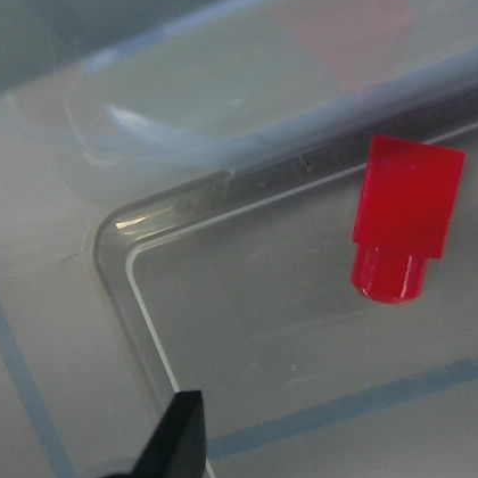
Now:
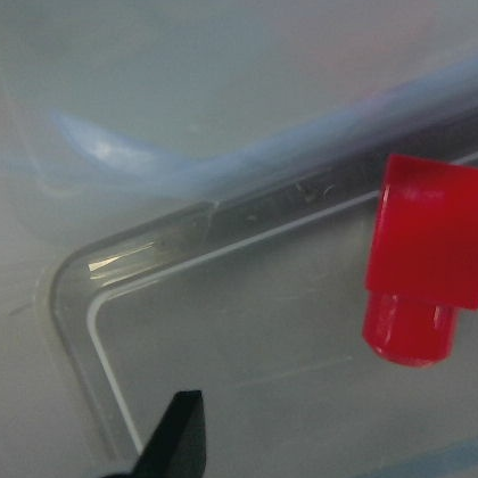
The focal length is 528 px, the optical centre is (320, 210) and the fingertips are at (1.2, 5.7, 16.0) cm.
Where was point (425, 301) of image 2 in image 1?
[400, 252]
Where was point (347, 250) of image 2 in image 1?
[341, 212]
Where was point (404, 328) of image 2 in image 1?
[384, 273]
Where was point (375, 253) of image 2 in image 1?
[360, 214]
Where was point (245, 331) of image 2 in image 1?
[255, 278]
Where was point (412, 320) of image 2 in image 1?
[390, 267]
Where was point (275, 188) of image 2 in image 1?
[282, 159]
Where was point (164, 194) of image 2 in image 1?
[190, 164]
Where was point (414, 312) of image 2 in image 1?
[392, 260]
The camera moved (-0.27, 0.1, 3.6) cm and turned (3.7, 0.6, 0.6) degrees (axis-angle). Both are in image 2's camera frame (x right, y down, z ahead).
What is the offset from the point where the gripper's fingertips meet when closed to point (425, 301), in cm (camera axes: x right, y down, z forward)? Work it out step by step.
Same point in image 1: (400, 252)
Lens distortion: small
Corrected for the turn = (400, 252) rotated by (-3.7, -0.6, -0.6) degrees = (396, 286)
Shift in x = 396 - 425 = -29 px
Pixels from centre = 396 - 320 = 76 px
Depth = (focal length * move right - pixels from centre * move ahead) / shift = (528 * (-0.27) - 76 * 3.6) / (-29) = (-142.56 - 273.6) / (-29) = -416.16 / (-29) = 14.4 cm
Right of the camera = (x - centre x) * depth / focal length = (425 - 320) * 14.4 / 528 = 2.9 cm
Down from the camera = (y - centre y) * depth / focal length = (301 - 210) * 14.4 / 528 = 2.5 cm
From the fingertips = (right, down, depth) - fingertips = (2.9, 2.5, 14.4) - (1.2, 5.7, 16.0) = (1.7, -3.2, -1.6) cm
Is that point where the fingertips would close? no
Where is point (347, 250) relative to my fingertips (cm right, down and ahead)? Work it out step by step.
Same point in image 1: (341, 212)
Lens distortion: small
Corrected for the turn = (341, 212) rotated by (-3.7, -0.6, -0.6) degrees = (336, 246)
Shift in x = 336 - 347 = -11 px
Pixels from centre = 336 - 320 = 16 px
Depth = (focal length * move right - pixels from centre * move ahead) / shift = (528 * (-0.27) - 16 * 3.6) / (-11) = (-142.56 - 57.6) / (-11) = -200.16 / (-11) = 18.2 cm
Right of the camera = (x - centre x) * depth / focal length = (347 - 320) * 18.2 / 528 = 0.9 cm
Down from the camera = (y - centre y) * depth / focal length = (250 - 210) * 18.2 / 528 = 1.4 cm
From the fingertips = (right, down, depth) - fingertips = (0.9, 1.4, 18.2) - (1.2, 5.7, 16.0) = (-0.3, -4.3, 2.2) cm
Is that point where the fingertips would close? no
